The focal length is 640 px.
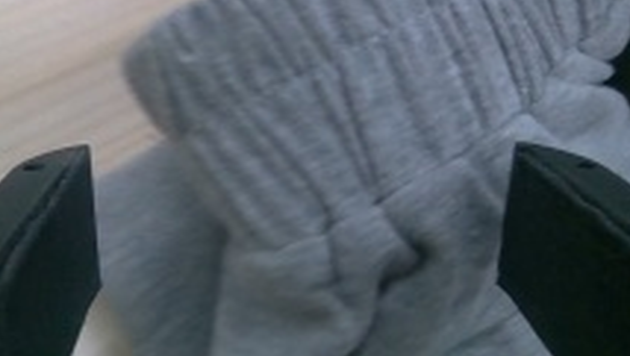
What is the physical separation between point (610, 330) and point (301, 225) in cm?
5.1

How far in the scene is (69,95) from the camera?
0.551 feet

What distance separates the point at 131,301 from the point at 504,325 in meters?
0.085

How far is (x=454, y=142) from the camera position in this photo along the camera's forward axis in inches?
5.14

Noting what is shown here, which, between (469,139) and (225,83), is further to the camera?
(469,139)

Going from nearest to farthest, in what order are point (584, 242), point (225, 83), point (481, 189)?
point (584, 242), point (225, 83), point (481, 189)

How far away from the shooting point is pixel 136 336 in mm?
129

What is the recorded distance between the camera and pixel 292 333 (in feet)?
0.371

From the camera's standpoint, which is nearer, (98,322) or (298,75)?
(298,75)

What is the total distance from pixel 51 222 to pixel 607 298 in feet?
0.227

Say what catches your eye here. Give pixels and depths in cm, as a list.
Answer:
- elastic waistband (410,16): 12.3 cm

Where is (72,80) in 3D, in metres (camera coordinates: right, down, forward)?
(-0.068, -0.027, 0.170)

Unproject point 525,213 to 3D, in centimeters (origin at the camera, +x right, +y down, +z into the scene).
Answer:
(3.1, 0.5, 9.9)

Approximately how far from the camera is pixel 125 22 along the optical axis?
18.6 cm

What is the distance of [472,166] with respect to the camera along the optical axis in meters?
0.130

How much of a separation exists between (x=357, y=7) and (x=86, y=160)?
5.5cm

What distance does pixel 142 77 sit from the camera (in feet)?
0.334

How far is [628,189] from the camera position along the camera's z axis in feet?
0.292
